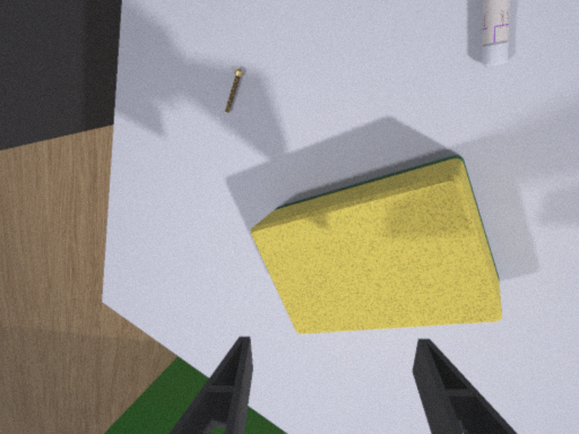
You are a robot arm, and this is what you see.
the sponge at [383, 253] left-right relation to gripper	Right
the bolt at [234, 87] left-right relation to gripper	Left
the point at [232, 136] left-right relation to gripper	Left
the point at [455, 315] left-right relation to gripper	Right
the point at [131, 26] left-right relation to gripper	Left
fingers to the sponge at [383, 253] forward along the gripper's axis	0.057 m
